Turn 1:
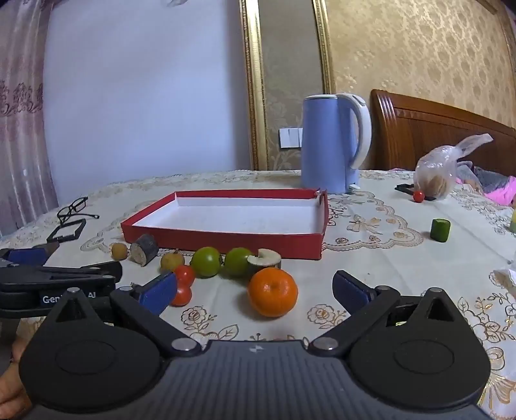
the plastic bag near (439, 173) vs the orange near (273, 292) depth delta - 22.0 cm
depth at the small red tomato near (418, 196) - 44.5 cm
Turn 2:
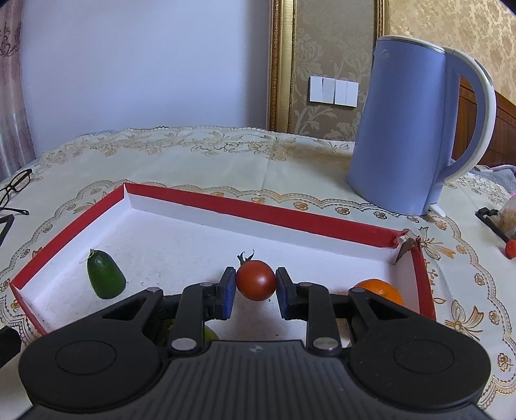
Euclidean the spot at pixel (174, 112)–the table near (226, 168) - 60.0 cm
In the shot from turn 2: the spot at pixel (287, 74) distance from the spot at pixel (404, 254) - 67.5 cm
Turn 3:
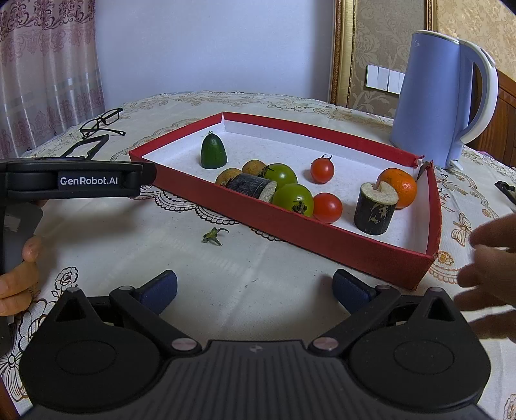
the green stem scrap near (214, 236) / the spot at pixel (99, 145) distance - 34.1 cm
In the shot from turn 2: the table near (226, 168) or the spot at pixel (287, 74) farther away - The spot at pixel (287, 74)
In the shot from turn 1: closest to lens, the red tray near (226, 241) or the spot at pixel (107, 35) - The red tray near (226, 241)
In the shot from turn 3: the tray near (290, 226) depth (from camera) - 16.7 cm
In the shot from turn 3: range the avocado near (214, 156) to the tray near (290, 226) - 14.4 cm
